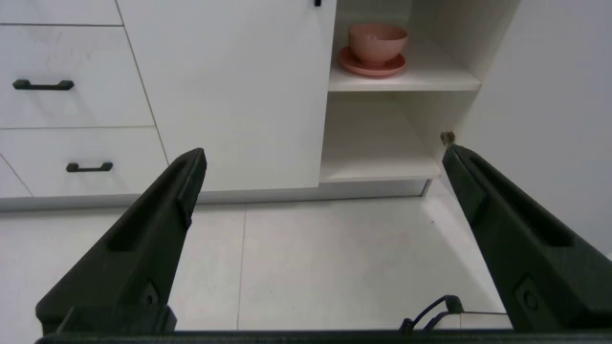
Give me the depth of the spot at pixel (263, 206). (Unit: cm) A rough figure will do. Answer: 93
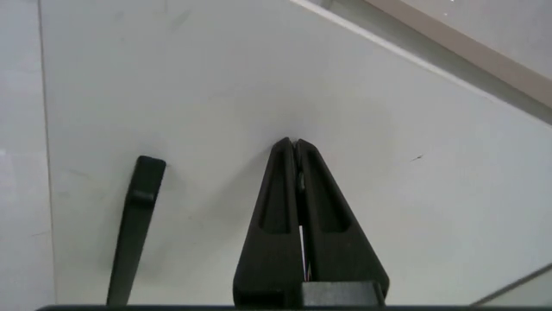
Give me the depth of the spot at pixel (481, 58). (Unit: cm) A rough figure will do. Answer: 28
